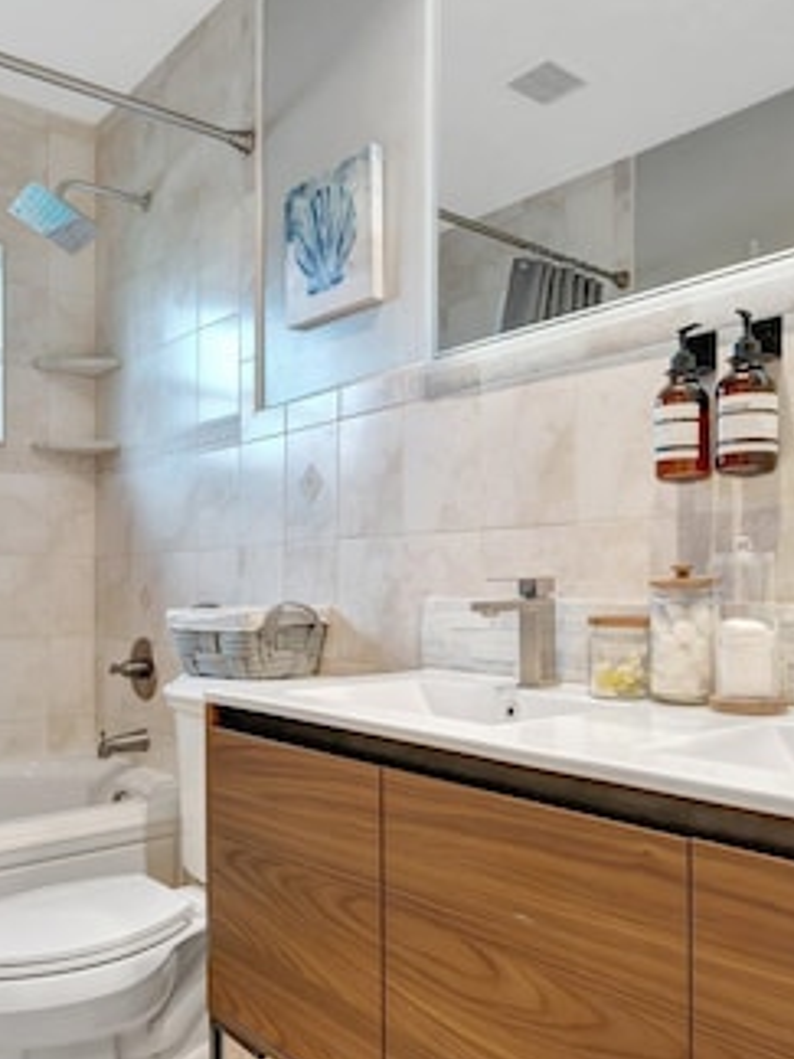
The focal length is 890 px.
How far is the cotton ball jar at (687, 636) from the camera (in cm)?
121.4
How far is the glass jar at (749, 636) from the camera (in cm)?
112.8
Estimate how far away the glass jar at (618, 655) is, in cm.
131.0
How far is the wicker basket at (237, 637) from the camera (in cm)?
187.9
